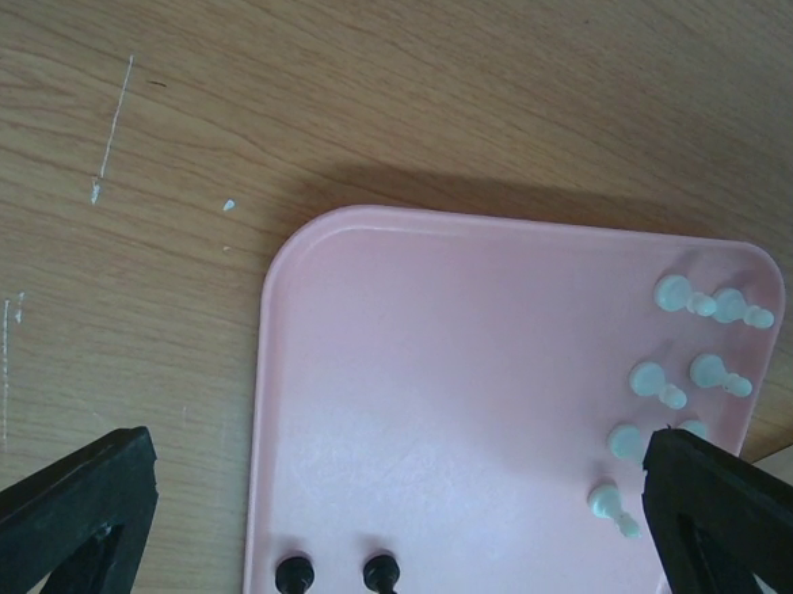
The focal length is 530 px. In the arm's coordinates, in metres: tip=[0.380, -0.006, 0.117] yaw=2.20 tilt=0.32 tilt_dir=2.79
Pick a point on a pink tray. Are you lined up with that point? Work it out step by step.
Pink tray: pixel (448, 355)
Where the gripper would land: (326, 298)
Gap right in the picture ≈ 0.047 m
Gap up in the picture ≈ -0.028 m
Picture right, in the arm's axes = (cos(yaw), sin(yaw)) = (cos(2.20), sin(2.20)) = (-0.589, 0.808)
Picture up, in the arm's axes = (-sin(yaw), cos(yaw)) = (-0.808, -0.589)
Move = gap right × picture right + gap up × picture up = 0.047 × (-0.589, 0.808) + (-0.028) × (-0.808, -0.589) = (-0.005, 0.054) m
New position = tip + move = (0.380, -0.006) + (-0.005, 0.054) = (0.375, 0.048) m
Distance to move = √((-0.005)² + 0.054²) = 0.054 m
Lined up (within 0.02 m)? 0.054 ≥ 0.02, so no
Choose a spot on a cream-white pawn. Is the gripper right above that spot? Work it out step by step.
Cream-white pawn: pixel (709, 373)
Where the gripper would land: (326, 298)
Gap right in the picture ≈ 0.168 m
Gap up in the picture ≈ -0.047 m
Picture right, in the arm's axes = (cos(yaw), sin(yaw)) = (cos(2.20), sin(2.20)) = (-0.589, 0.808)
Picture up, in the arm's axes = (-sin(yaw), cos(yaw)) = (-0.808, -0.589)
Move = gap right × picture right + gap up × picture up = 0.168 × (-0.589, 0.808) + (-0.047) × (-0.808, -0.589) = (-0.061, 0.163) m
New position = tip + move = (0.380, -0.006) + (-0.061, 0.163) = (0.319, 0.157) m
Distance to move = √((-0.061)² + 0.163²) = 0.174 m
Lined up (within 0.02 m)? 0.174 ≥ 0.02, so no
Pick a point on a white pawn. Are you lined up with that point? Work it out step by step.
White pawn: pixel (647, 377)
Where the gripper would land: (326, 298)
Gap right in the picture ≈ 0.136 m
Gap up in the picture ≈ -0.046 m
Picture right, in the arm's axes = (cos(yaw), sin(yaw)) = (cos(2.20), sin(2.20)) = (-0.589, 0.808)
Picture up, in the arm's axes = (-sin(yaw), cos(yaw)) = (-0.808, -0.589)
Move = gap right × picture right + gap up × picture up = 0.136 × (-0.589, 0.808) + (-0.046) × (-0.808, -0.589) = (-0.043, 0.137) m
New position = tip + move = (0.380, -0.006) + (-0.043, 0.137) = (0.337, 0.131) m
Distance to move = √((-0.043)² + 0.137²) = 0.144 m
Lined up (within 0.02 m)? 0.144 ≥ 0.02, so no
